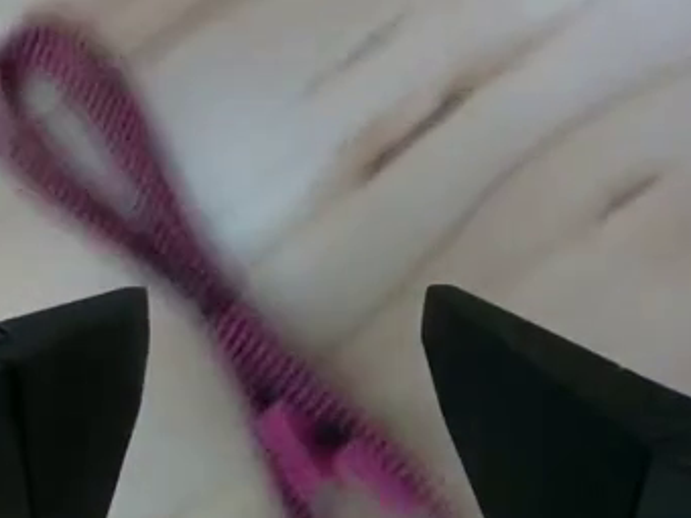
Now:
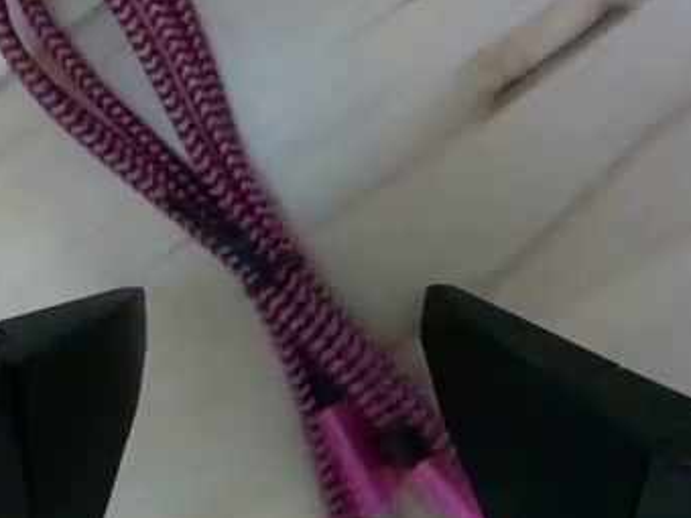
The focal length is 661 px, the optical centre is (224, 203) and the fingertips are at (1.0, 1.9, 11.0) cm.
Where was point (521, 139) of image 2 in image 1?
[393, 197]
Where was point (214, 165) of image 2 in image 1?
[167, 215]
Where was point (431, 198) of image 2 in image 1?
[327, 245]
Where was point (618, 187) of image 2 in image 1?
[467, 234]
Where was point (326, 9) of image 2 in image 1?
[240, 100]
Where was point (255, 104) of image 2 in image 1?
[189, 176]
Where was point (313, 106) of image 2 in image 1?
[234, 176]
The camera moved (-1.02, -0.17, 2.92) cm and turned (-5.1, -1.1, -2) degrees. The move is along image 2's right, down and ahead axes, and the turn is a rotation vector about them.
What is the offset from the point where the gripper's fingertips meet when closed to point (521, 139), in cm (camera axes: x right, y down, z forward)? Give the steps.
Match in image 1: (393, 197)
Lens distortion: small
Without the rotation = (393, 197) rotated by (5.1, 1.1, 2) degrees = (409, 144)
Shift in x = 409 - 521 = -112 px
Pixels from centre = 409 - 224 = 185 px
Depth = (focal length * move right - pixels from centre * move ahead) / shift = (661 * (-1.02) - 185 * 2.92) / (-112) = (-674.22 - 540.2) / (-112) = -1214.42 / (-112) = 10.8 cm
Right of the camera = (x - centre x) * depth / focal length = (521 - 224) * 10.8 / 661 = 4.9 cm
Down from the camera = (y - centre y) * depth / focal length = (139 - 203) * 10.8 / 661 = -1.0 cm
From the fingertips = (right, down, depth) - fingertips = (4.9, -1.0, 10.8) - (1.0, 1.9, 11.0) = (3.9, -2.9, -0.2) cm
If I closed now, would that point be between the fingertips? no
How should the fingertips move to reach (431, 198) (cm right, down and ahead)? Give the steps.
Match in image 1: (327, 245)
Lens distortion: small
Without the rotation = (327, 245) rotated by (5.1, 1.1, 2) degrees = (339, 190)
Shift in x = 339 - 431 = -92 px
Pixels from centre = 339 - 224 = 115 px
Depth = (focal length * move right - pixels from centre * move ahead) / shift = (661 * (-1.02) - 115 * 2.92) / (-92) = (-674.22 - 335.8) / (-92) = -1010.02 / (-92) = 11.0 cm
Right of the camera = (x - centre x) * depth / focal length = (431 - 224) * 11.0 / 661 = 3.4 cm
Down from the camera = (y - centre y) * depth / focal length = (198 - 203) * 11.0 / 661 = -0.1 cm
From the fingertips = (right, down, depth) - fingertips = (3.4, -0.1, 11.0) - (1.0, 1.9, 11.0) = (2.4, -2.0, 0.0) cm
If I closed now, would that point be between the fingertips? no
